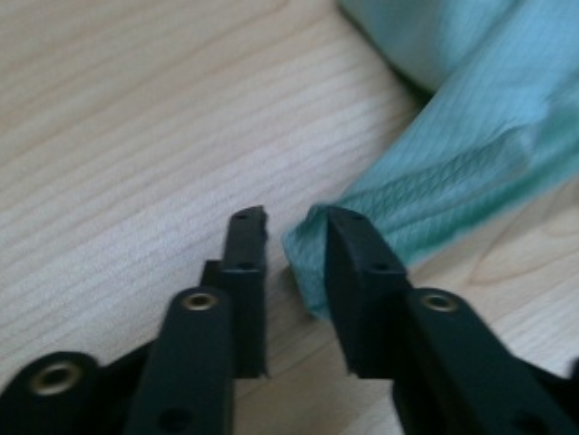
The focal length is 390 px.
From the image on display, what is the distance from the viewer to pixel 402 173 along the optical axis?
116 millimetres

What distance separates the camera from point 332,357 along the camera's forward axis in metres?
0.11

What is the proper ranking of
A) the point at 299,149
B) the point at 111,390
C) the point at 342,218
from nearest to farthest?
the point at 111,390 < the point at 342,218 < the point at 299,149

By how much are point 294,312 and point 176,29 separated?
0.12 metres

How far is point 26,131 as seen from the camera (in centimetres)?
13.3

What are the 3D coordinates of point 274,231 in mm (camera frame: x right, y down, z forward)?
(-5, 4, 118)

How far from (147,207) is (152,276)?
0.02 m

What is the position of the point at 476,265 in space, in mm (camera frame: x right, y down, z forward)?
(57, 15, 126)

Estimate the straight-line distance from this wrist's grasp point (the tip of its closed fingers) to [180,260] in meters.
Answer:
0.04

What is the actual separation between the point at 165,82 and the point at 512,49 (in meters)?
0.12

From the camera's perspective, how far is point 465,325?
0.215ft

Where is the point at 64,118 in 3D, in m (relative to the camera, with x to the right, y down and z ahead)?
(-0.082, -0.036, 0.136)

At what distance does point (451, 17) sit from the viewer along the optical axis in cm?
14.5

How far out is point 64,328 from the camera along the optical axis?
0.357 feet

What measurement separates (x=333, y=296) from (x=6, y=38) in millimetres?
164

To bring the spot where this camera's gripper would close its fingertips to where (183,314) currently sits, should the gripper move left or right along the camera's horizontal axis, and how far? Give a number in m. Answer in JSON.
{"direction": "left", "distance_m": 0.018}

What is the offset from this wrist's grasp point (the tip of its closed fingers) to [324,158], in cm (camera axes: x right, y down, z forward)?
(1.2, -2.8, 2.3)

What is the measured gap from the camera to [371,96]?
148mm

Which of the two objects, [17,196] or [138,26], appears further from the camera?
[138,26]

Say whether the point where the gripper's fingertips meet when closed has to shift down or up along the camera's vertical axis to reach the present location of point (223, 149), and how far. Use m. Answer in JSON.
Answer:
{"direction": "up", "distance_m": 0.031}

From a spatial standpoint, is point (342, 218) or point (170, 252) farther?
point (170, 252)

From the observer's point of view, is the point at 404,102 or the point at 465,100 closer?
the point at 465,100

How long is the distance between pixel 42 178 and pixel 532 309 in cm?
16.1

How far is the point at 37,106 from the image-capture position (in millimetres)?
137

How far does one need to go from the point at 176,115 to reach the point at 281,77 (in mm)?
42

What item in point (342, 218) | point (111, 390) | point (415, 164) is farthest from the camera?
point (415, 164)

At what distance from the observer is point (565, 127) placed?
0.13 metres
